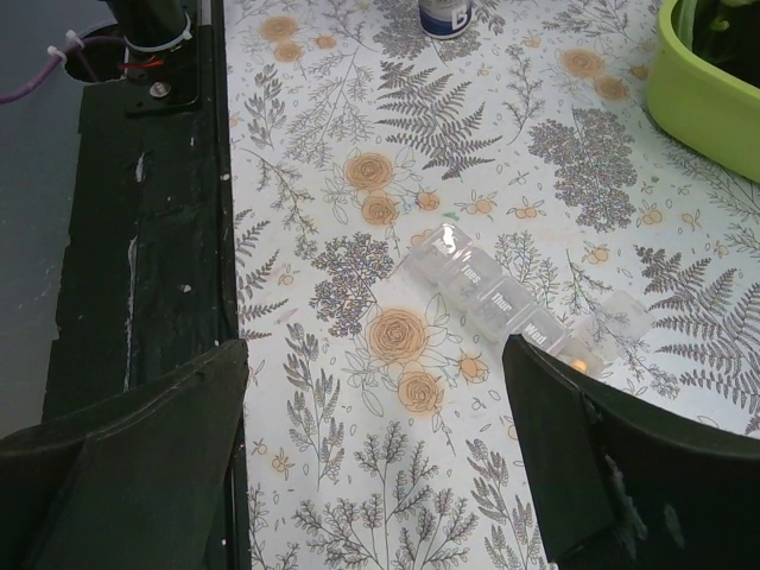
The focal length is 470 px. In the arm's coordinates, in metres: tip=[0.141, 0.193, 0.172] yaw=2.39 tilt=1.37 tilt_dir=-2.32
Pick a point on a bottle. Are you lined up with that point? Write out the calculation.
Bottle: pixel (444, 18)
Where the gripper would land if it went straight down: (384, 444)
Offset right in the image ≈ 0.060 m
Offset up in the image ≈ 0.390 m
Image right, in the arm's axes = (cos(yaw), sin(yaw)) = (cos(2.39), sin(2.39)) = (-0.731, 0.683)
Image up, in the arm's axes = (-sin(yaw), cos(yaw)) = (-0.683, -0.731)
Move = offset right × image right + offset up × image up = 0.060 × (-0.731, 0.683) + 0.390 × (-0.683, -0.731) = (-0.310, -0.244) m
Goal = tip + move = (0.141, 0.193) + (-0.310, -0.244) = (-0.169, -0.051) m
Length of the move = √((-0.310)² + (-0.244)²) = 0.395 m
Lined up (within 0.02 m)? 0.395 ≥ 0.02, so no
